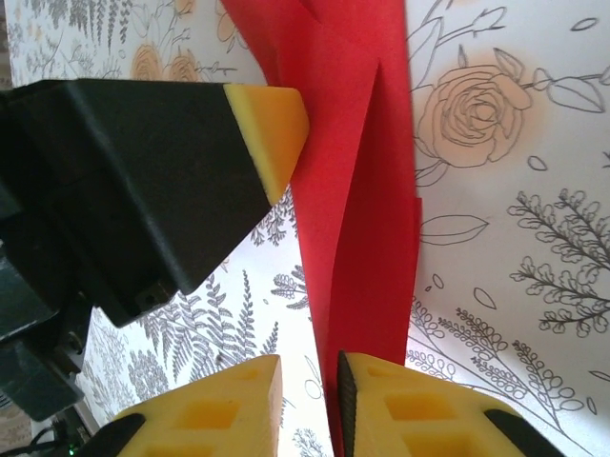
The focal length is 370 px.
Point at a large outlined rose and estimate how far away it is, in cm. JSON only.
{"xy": [469, 128], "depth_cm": 9.7}
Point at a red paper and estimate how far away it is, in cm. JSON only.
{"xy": [339, 49], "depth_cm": 11.8}
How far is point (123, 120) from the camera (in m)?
0.083
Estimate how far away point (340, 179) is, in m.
0.121
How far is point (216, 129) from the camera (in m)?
0.094
